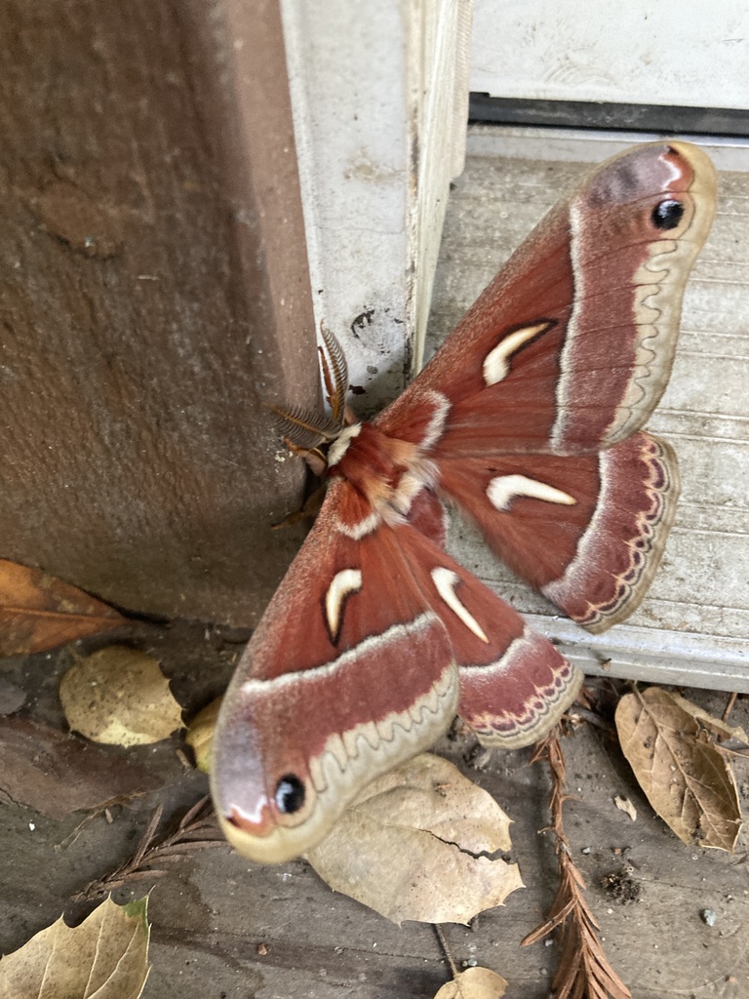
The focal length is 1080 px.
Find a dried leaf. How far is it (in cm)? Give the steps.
Position in the image: (420, 846)
Endpoints: (317, 846), (508, 846)
Span in pixels = 508 − 317 = 191 px
Real span ≈ 3.0 cm
Depth = focal length × real span ÷ span in pixels = 1080 × 3.0 ÷ 191 = 17.0 cm
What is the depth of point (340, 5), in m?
0.119
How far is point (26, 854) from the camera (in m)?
0.181
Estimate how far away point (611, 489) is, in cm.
16.8
